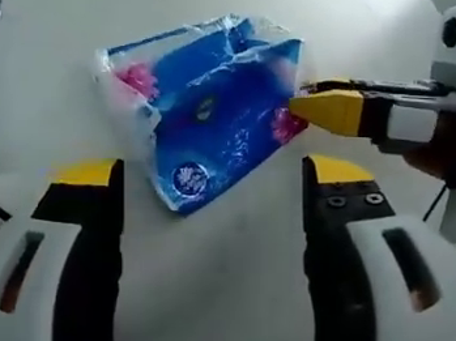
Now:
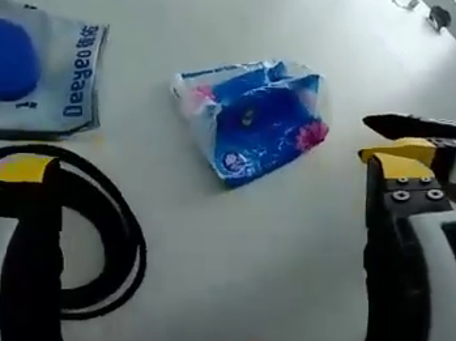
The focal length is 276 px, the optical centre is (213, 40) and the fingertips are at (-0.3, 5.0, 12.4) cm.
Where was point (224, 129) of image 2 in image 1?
[170, 136]
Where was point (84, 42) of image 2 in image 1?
out of view
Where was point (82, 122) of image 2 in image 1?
out of view
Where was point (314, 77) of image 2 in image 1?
[293, 43]
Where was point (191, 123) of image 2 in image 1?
[124, 127]
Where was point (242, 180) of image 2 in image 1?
[203, 201]
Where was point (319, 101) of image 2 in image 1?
[299, 72]
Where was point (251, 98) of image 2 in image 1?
[208, 85]
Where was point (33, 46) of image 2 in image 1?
out of view
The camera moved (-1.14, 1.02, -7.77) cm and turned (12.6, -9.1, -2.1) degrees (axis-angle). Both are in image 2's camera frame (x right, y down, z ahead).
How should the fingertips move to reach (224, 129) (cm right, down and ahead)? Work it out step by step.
In image 1: (170, 136)
Lens distortion: small
Without the rotation = (170, 136) rotated by (-12.6, 9.1, 2.1) degrees = (207, 208)
Disparity in y = 208 - 129 = 79 px
Pixels from centre = 208 - 40 = 168 px
Depth = (focal length * move down - pixels from centre * move ahead) / disparity = (276 * 1.02 - 168 * (-7.77)) / 79 = (281.52 - (-1305.36)) / 79 = 1586.88 / 79 = 20.1 cm
Right of the camera: about 0.8 cm
Down from the camera: about 6.8 cm
Offset = (right, down, depth) - fingertips = (0.8, 6.8, 20.1) - (-0.3, 5.0, 12.4) = (1.1, 1.8, 7.7) cm
Between the fingers? no
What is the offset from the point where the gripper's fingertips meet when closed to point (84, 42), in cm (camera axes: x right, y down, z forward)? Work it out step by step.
In image 1: out of view, so can't triangulate
Depth: about 20.9 cm
Right of the camera: about -10.6 cm
Down from the camera: about 0.2 cm
Offset = (right, down, depth) - fingertips = (-10.6, 0.2, 20.9) - (-0.3, 5.0, 12.4) = (-10.3, -4.8, 8.5) cm
Between the fingers? no
